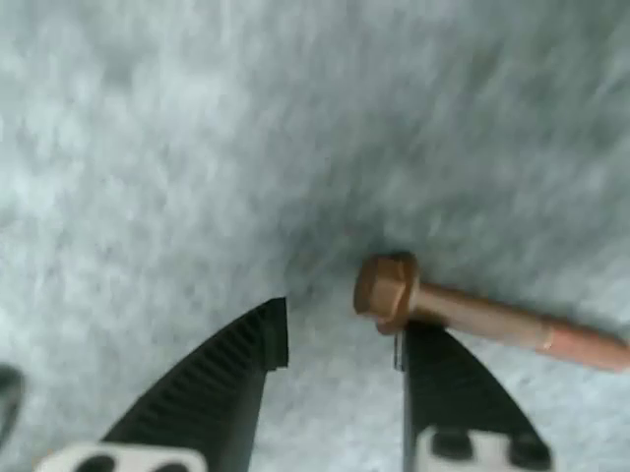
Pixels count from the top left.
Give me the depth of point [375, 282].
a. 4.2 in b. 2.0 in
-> a.
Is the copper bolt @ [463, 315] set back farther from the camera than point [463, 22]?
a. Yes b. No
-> a.
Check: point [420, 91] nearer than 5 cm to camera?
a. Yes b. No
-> b.
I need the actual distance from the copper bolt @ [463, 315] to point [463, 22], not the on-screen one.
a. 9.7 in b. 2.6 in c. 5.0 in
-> b.
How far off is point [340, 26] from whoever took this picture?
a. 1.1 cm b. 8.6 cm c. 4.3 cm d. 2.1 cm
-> b.
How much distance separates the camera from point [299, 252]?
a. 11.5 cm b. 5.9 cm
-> a.
